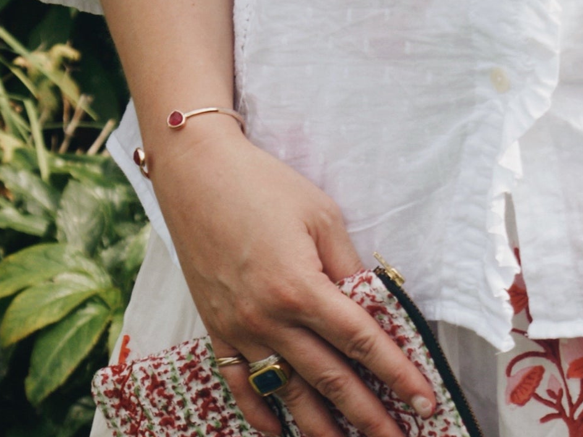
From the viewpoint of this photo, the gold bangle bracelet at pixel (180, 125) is 84 centimeters away.
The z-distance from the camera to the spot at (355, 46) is 81 centimeters.
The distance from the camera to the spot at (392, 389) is 80 centimeters.
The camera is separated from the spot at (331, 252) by 81 centimeters.
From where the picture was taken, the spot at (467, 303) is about 79 centimeters away.
